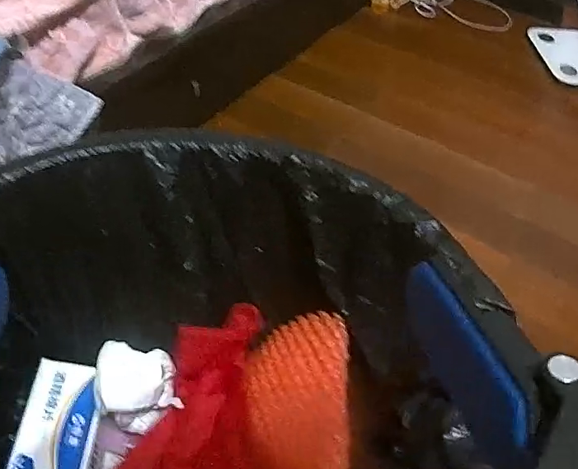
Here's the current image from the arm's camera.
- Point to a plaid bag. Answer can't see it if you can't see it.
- can't see it
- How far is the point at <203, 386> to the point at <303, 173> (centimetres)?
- 14.8 cm
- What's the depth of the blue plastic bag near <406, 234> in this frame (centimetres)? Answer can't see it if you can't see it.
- can't see it
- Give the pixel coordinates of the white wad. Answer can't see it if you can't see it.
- <133, 374>
